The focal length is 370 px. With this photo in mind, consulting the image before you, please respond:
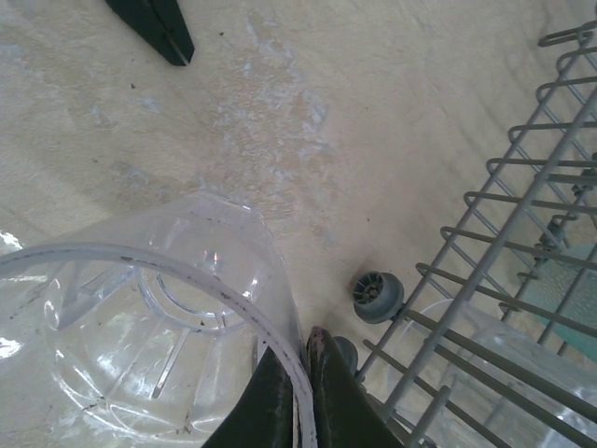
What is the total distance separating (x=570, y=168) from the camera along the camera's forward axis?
0.335 meters

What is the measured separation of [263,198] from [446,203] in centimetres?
15.5

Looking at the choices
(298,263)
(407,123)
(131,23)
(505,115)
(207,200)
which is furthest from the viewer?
(505,115)

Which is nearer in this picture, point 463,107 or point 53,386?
point 53,386

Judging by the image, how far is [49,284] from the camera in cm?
16.4

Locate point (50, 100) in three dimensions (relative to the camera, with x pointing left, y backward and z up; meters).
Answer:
(0.107, -0.158, 0.053)

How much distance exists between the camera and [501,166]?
0.958 ft

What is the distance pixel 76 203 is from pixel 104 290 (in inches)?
1.70

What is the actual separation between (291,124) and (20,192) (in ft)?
0.452

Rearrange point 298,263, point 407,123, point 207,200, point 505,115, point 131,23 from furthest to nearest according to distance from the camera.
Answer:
point 505,115, point 407,123, point 298,263, point 207,200, point 131,23

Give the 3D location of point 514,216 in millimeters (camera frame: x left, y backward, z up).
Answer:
(-120, -198, 3)

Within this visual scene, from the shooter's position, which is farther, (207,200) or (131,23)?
(207,200)

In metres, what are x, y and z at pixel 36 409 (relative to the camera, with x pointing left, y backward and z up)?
(0.124, -0.174, -0.090)

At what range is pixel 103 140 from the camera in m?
0.169

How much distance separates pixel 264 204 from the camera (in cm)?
21.1

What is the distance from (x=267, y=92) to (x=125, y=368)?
16.0 cm

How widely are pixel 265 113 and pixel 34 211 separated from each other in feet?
0.402

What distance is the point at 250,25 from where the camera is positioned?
193 mm

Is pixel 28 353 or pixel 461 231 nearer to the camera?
pixel 28 353

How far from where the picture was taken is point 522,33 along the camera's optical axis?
11.50 inches

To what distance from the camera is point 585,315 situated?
27.0cm

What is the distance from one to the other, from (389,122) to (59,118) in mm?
191

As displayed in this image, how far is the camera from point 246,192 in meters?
0.206
